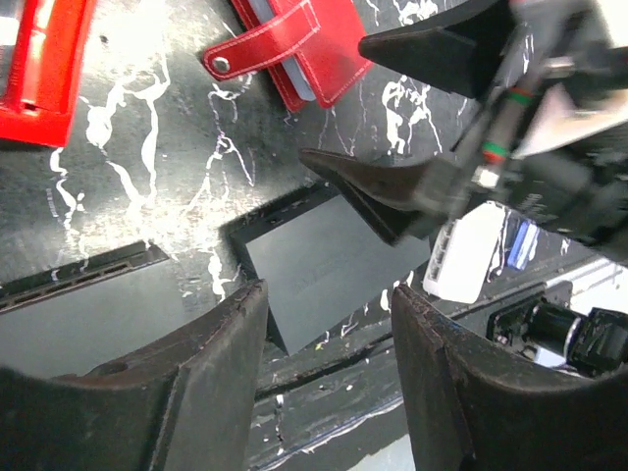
If you measured straight from the spot at (494, 42) to the spot at (269, 52) with a ruler, what would you get? Answer in cm. Roughly is fine.
around 12 cm
What is the direct line distance between the spot at (287, 58) and the spot at (390, 57)? Answer in cm. Roughly is fine.
around 6 cm
depth from camera for the spot at (390, 57)
Answer in cm. Roughly is fine.
around 26 cm
How far away from the viewer does the spot at (269, 52) sit? Answer in cm. Roughly is fine.
around 24 cm
